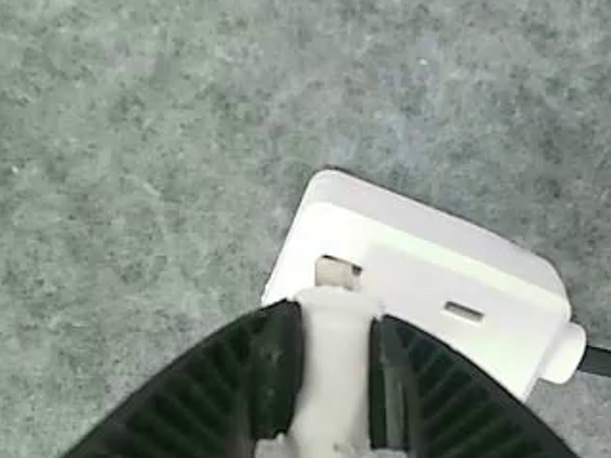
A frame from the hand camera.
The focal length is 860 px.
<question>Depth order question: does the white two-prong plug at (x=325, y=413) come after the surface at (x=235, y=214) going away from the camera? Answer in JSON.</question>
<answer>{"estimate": false}</answer>
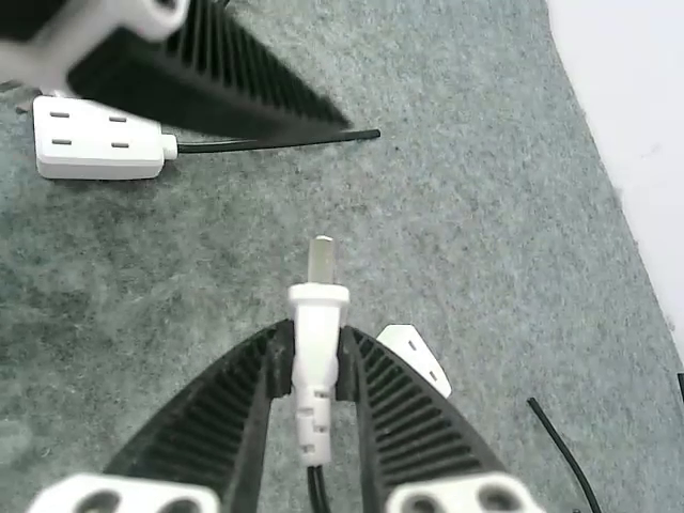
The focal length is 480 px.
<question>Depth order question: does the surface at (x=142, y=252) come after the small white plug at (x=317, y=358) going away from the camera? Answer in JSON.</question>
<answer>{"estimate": true}</answer>
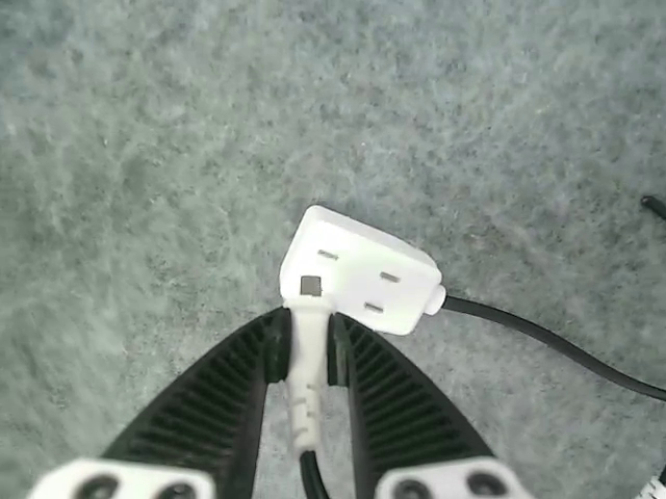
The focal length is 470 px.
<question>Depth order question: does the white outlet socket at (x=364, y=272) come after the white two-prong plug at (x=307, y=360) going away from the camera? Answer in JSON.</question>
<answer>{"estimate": true}</answer>
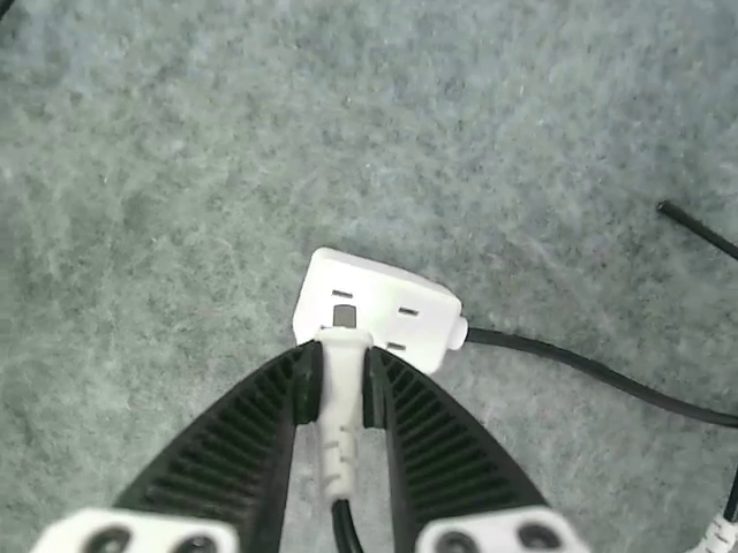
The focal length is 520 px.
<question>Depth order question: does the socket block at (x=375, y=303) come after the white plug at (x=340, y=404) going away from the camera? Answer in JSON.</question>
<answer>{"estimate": true}</answer>
